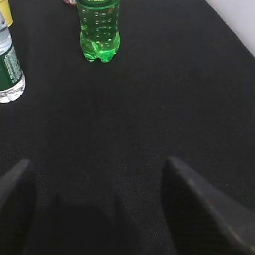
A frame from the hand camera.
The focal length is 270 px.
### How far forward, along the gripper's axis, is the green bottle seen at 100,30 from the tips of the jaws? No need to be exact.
It's 27 centimeters.

